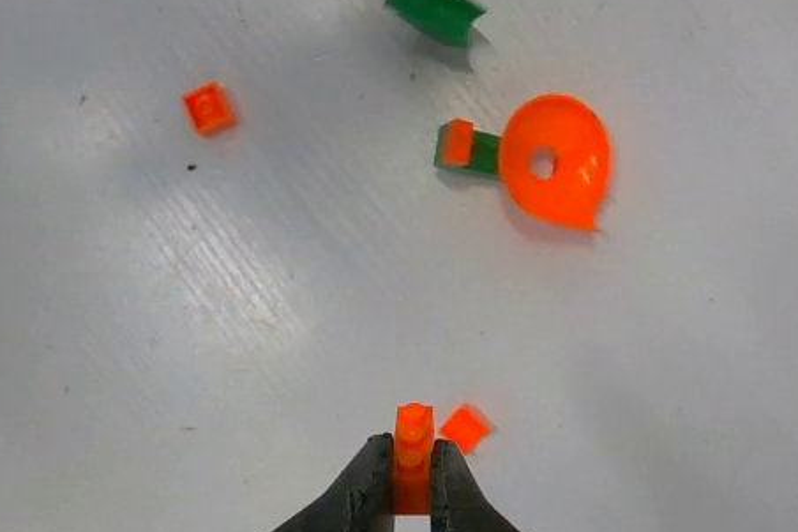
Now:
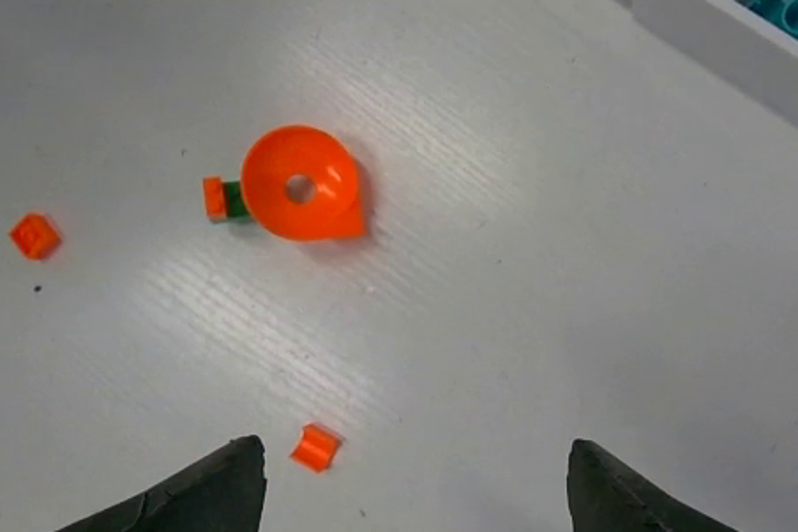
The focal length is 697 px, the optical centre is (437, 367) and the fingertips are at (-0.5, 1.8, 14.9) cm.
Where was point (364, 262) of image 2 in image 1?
[574, 256]
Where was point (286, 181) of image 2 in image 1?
[534, 150]
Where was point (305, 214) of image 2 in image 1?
[545, 192]
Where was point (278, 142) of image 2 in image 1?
[548, 109]
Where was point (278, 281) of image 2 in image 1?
[470, 246]
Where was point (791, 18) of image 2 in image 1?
out of view
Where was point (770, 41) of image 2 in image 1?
out of view
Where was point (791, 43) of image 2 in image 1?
out of view
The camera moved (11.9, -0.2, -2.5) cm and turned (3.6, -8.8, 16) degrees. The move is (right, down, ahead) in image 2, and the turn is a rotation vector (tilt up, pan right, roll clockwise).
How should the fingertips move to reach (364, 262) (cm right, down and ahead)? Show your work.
Match in image 1: (574, 256)
Lens distortion: small
Corrected for the turn = (574, 256) rotated by (-3.6, 8.8, -16) degrees = (655, 247)
Shift in x = 655 − 364 = 291 px
Pixels from centre = 655 − 437 = 218 px
Depth = (focal length × move right − pixels from centre × move ahead) / shift = (697 × 11.9 − 218 × (-2.5)) / 291 = (8294.3 − (-545)) / 291 = 8839.3 / 291 = 30.4 cm
Right of the camera = (x − centre x) × depth / focal length = (364 − 437) × 30.4 / 697 = -3.2 cm
Down from the camera = (y − centre y) × depth / focal length = (262 − 367) × 30.4 / 697 = -4.6 cm
From the fingertips = (right, down, depth) − fingertips = (-3.2, -4.6, 30.4) − (-0.5, 1.8, 14.9) = (-2.7, -6.4, 15.5) cm
Between the fingers? no
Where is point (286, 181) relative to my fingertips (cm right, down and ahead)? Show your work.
Match in image 1: (534, 150)
Lens distortion: small
Corrected for the turn = (534, 150) rotated by (-3.6, 8.8, -16) degrees = (583, 158)
Shift in x = 583 − 286 = 297 px
Pixels from centre = 583 − 437 = 146 px
Depth = (focal length × move right − pixels from centre × move ahead) / shift = (697 × 11.9 − 146 × (-2.5)) / 297 = (8294.3 − (-365)) / 297 = 8659.3 / 297 = 29.2 cm
Right of the camera = (x − centre x) × depth / focal length = (286 − 437) × 29.2 / 697 = -6.3 cm
Down from the camera = (y − centre y) × depth / focal length = (181 − 367) × 29.2 / 697 = -7.8 cm
From the fingertips = (right, down, depth) − fingertips = (-6.3, -7.8, 29.2) − (-0.5, 1.8, 14.9) = (-5.8, -9.6, 14.3) cm
Between the fingers? no
